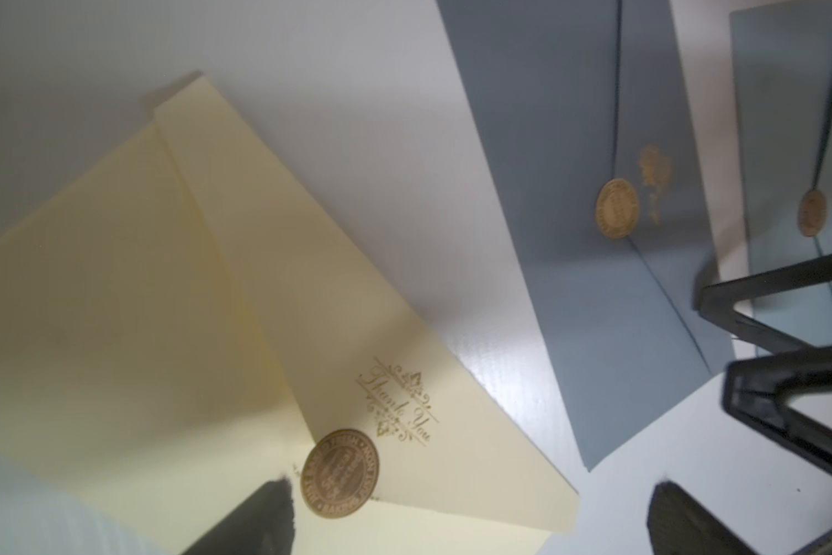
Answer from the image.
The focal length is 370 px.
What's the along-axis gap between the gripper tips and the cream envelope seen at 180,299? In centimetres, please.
4.2 cm from the fingertips.
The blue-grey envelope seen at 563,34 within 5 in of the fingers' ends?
No.
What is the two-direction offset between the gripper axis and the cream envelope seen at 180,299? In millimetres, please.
Shift 93 mm to the left and 33 mm up.
